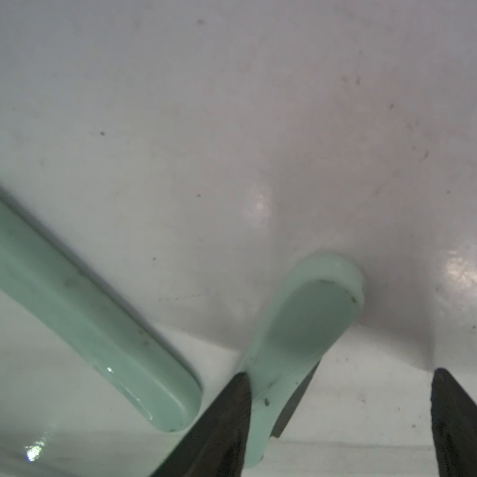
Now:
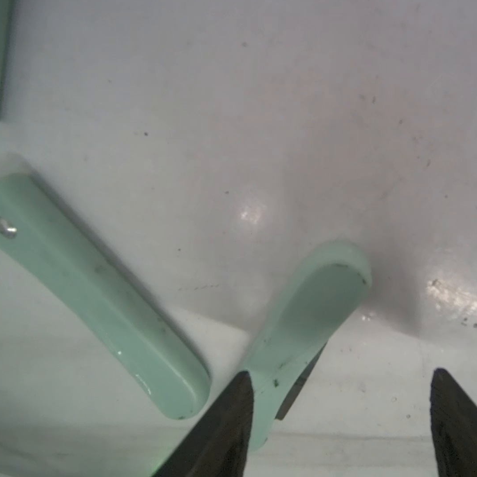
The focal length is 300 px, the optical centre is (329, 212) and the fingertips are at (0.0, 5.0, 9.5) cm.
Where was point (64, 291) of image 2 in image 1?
[34, 306]
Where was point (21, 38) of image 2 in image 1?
out of view
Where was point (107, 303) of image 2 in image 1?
[80, 318]
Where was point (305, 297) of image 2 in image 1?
[291, 310]
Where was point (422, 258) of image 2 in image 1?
[422, 262]
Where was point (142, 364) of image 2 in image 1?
[125, 379]
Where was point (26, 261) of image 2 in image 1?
out of view
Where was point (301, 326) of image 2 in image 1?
[289, 345]
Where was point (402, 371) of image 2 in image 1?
[404, 381]
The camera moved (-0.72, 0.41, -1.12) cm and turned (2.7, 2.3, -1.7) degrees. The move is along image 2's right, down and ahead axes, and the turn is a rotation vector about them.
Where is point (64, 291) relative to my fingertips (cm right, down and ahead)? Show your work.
Same point in image 1: (34, 306)
Lens distortion: small
Corrected for the turn = (34, 306) rotated by (-2.7, -2.3, 1.7) degrees = (1, 317)
Disparity in x = 1 - 64 = -63 px
Pixels from centre = 1 - 329 = -328 px
Depth = (focal length * move right - pixels from centre * move ahead) / disparity = (300 * (-0.72) - (-328) * (-1.12)) / (-63) = (-216 - 367.36) / (-63) = -583.36 / (-63) = 9.3 cm
Right of the camera ~ -8.3 cm
Down from the camera ~ 2.3 cm
Offset = (right, down, depth) - fingertips = (-8.3, 2.3, 9.3) - (0.0, 5.0, 9.5) = (-8.3, -2.7, -0.2) cm
Between the fingers? no
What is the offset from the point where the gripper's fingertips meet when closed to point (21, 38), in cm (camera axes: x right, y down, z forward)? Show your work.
Same point in image 1: out of view, so can't triangulate
Estimated depth ~ 7.6 cm
Right of the camera ~ -7.9 cm
Down from the camera ~ -4.1 cm
Offset = (right, down, depth) - fingertips = (-7.9, -4.1, 7.6) - (0.0, 5.0, 9.5) = (-7.9, -9.1, -1.9) cm
Between the fingers? no
